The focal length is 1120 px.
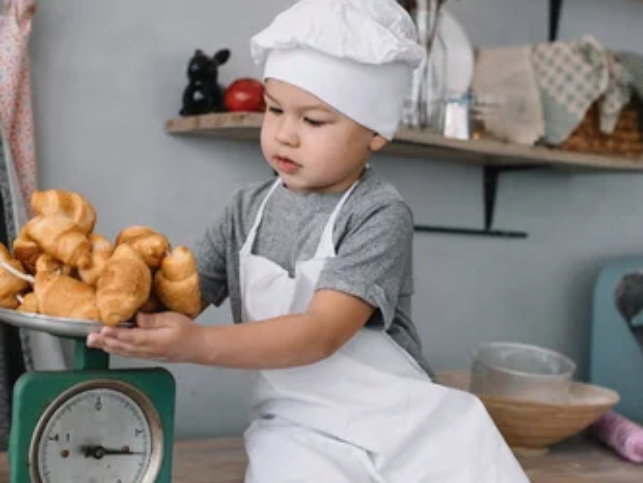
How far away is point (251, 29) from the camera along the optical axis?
208 centimetres

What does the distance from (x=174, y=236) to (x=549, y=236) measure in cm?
98

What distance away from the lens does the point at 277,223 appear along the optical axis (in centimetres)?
152

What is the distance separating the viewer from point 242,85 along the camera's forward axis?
1.85 m

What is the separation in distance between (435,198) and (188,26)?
67 cm

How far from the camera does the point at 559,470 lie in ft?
6.06

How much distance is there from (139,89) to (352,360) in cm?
75

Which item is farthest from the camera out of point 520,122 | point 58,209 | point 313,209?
point 520,122

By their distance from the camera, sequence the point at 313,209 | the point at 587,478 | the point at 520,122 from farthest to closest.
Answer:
the point at 520,122
the point at 587,478
the point at 313,209

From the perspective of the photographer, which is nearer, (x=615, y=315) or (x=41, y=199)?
(x=41, y=199)

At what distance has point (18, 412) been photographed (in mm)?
1233

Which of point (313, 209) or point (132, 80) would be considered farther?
point (132, 80)

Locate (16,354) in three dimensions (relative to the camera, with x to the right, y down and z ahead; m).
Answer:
(-0.48, 0.18, 1.74)

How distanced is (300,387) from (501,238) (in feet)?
3.74

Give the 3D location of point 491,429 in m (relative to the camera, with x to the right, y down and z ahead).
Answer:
(0.22, 0.24, 1.43)

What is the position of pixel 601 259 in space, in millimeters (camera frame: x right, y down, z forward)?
(674, 44, 2708)

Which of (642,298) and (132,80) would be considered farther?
(642,298)

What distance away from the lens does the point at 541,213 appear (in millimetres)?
2575

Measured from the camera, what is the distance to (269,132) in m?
1.43

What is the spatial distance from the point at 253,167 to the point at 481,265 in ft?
2.08

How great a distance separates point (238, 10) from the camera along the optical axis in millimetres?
2061

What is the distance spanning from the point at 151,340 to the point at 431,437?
0.43m

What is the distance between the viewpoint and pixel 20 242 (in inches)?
49.4
